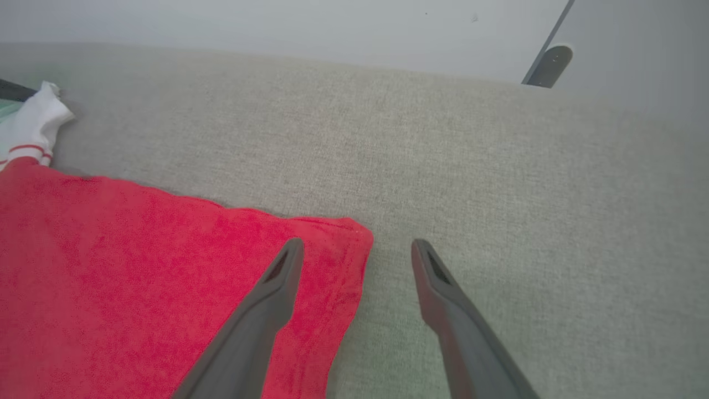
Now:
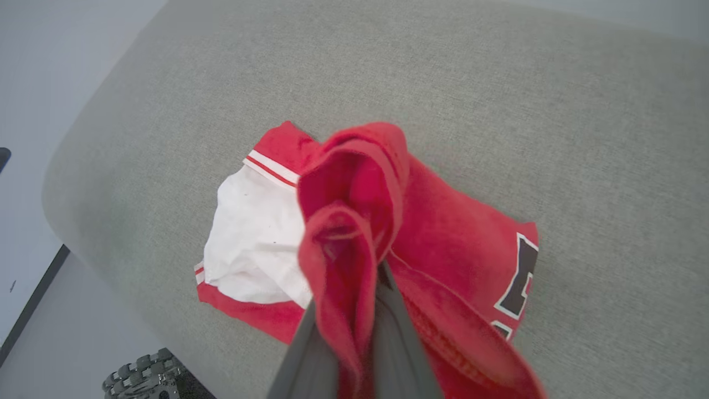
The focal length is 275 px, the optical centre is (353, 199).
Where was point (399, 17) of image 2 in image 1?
[112, 81]
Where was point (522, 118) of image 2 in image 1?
[214, 181]
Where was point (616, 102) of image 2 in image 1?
[311, 146]
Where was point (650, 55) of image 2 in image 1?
[351, 90]
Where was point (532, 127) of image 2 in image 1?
[222, 190]
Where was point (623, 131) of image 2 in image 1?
[315, 176]
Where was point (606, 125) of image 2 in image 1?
[298, 173]
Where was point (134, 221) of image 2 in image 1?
out of view
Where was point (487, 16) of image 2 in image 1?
[204, 70]
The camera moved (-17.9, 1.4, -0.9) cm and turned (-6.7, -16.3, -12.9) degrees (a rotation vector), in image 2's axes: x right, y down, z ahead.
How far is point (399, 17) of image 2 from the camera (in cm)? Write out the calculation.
Match in image 1: (112, 81)
Lens distortion: too large to triangulate
Depth by eye ≈ 31.3 cm
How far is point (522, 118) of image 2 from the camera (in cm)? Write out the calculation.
Match in image 1: (214, 181)
Lens distortion: small
With the camera's turn undone = (214, 181) rotated by (6.7, 16.3, 12.9) degrees = (310, 131)
Disparity in x = 310 - 522 = -212 px
Pixels from centre = 310 - 353 = -43 px
Depth = (focal length · move right - pixels from centre · move ahead) / disparity = (275 · (-17.9) - (-43) · (-0.9)) / (-212) = (-4922.5 - 38.7) / (-212) = -4961.2 / (-212) = 23.4 cm
